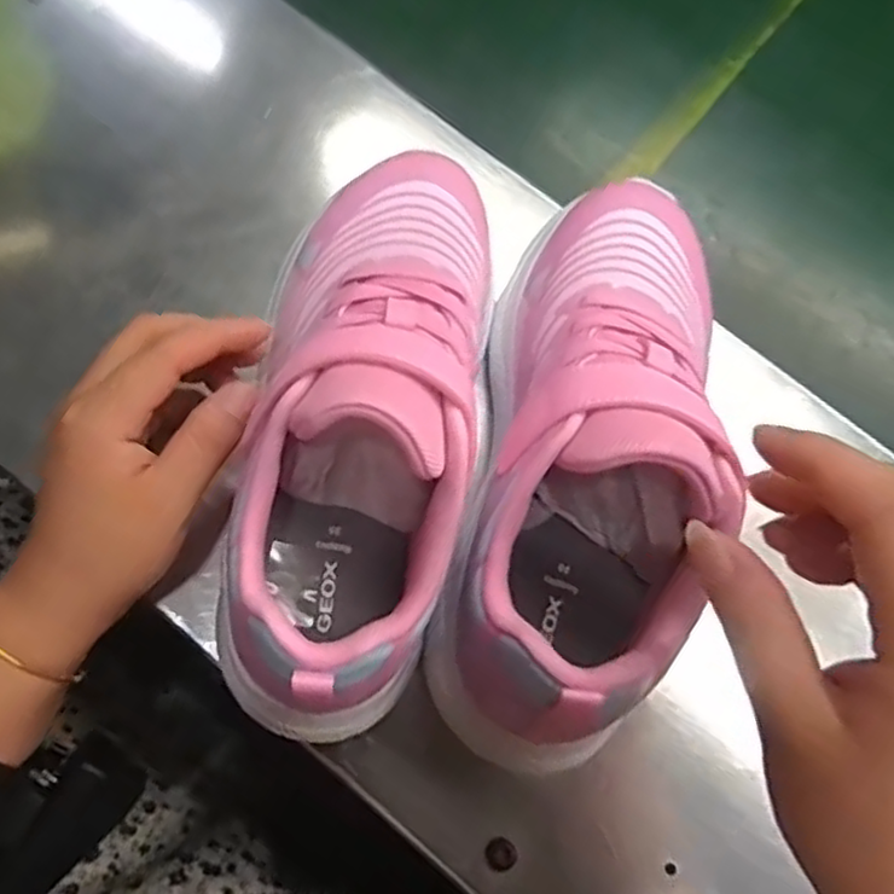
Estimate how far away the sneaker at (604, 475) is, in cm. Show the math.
Edge pixels: (654, 182), (534, 772)
Real size across the view ≈ 22.1 cm
Size in the image = √((654 - 534)² + (772 - 182)²) = 602 px
Focal length ≈ 810 px
Distance = focal length × real size / size in the image = 810 × 22.1 / 602 = 29.7 cm
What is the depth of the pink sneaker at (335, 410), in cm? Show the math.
Edge pixels: (436, 152), (290, 740)
Real size across the view ≈ 22.4 cm
Size in the image = √((436 - 290)² + (740 - 152)²) = 606 px
Distance = focal length × real size / size in the image = 810 × 22.4 / 606 = 29.9 cm
